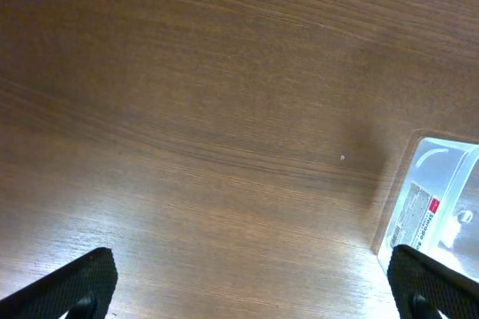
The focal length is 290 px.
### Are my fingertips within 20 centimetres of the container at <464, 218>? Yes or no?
no

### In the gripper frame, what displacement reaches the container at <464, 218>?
25.3 centimetres to the right, 14.3 centimetres down, 20.8 centimetres forward

